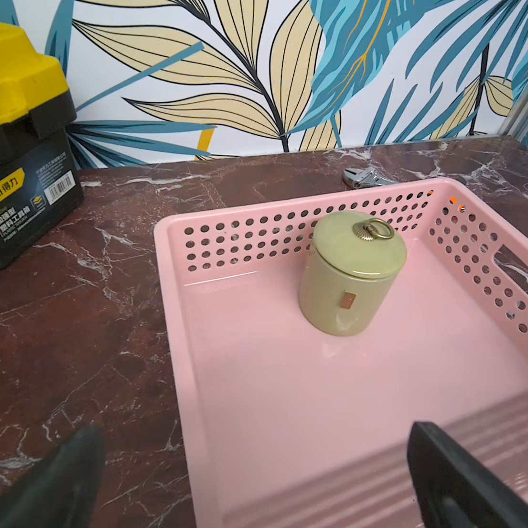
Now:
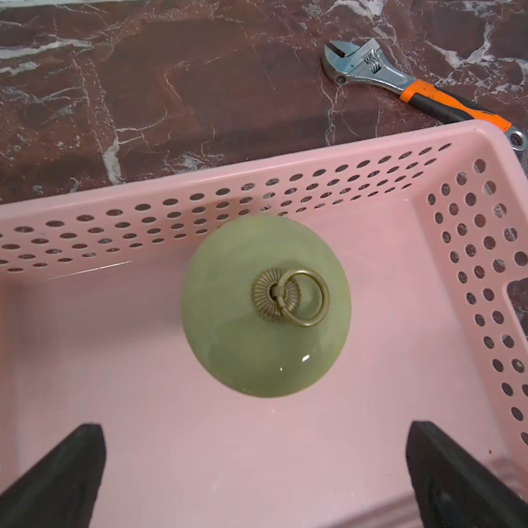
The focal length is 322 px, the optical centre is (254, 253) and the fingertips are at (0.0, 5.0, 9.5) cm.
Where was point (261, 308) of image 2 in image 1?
[360, 234]
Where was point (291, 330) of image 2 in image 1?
[377, 242]
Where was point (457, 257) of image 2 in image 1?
[459, 257]
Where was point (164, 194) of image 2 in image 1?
[288, 208]
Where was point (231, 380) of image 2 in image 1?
[350, 264]
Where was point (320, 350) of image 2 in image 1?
[394, 252]
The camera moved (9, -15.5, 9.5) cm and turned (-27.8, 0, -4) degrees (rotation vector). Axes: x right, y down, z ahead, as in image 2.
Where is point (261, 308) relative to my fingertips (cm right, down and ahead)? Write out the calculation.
Match in image 1: (360, 234)
Lens distortion: small
With the camera's turn undone = (360, 234) rotated by (27.8, 0, 4) degrees = (384, 68)
Shift in y = 68 - 308 = -240 px
Pixels from centre = 68 - 253 = -185 px
Depth = (focal length · move down - pixels from centre · move ahead) / shift = (322 · (-15.5) - (-185) · 9.5) / (-240) = (-4991 - (-1757.5)) / (-240) = -3233.5 / (-240) = 13.5 cm
Right of the camera = (x - centre x) · depth / focal length = (261 - 254) · 13.5 / 322 = 0.3 cm
Down from the camera = (y - centre y) · depth / focal length = (308 - 253) · 13.5 / 322 = 2.3 cm
Offset = (right, down, depth) - fingertips = (0.3, 2.3, 13.5) - (0.0, 5.0, 9.5) = (0.3, -2.7, 4.0) cm
Between the fingers? no
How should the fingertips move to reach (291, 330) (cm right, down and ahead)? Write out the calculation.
Match in image 1: (377, 242)
Lens distortion: small
With the camera's turn undone = (377, 242) rotated by (27.8, 0, 4) degrees = (401, 80)
Shift in y = 80 - 330 = -250 px
Pixels from centre = 80 - 253 = -173 px
Depth = (focal length · move down - pixels from centre · move ahead) / shift = (322 · (-15.5) - (-173) · 9.5) / (-250) = (-4991 - (-1643.5)) / (-250) = -3347.5 / (-250) = 13.4 cm
Right of the camera ≈ 1.5 cm
Down from the camera ≈ 3.0 cm
Offset = (right, down, depth) - fingertips = (1.5, 3.0, 13.4) - (0.0, 5.0, 9.5) = (1.5, -2.0, 3.9) cm
Between the fingers? no
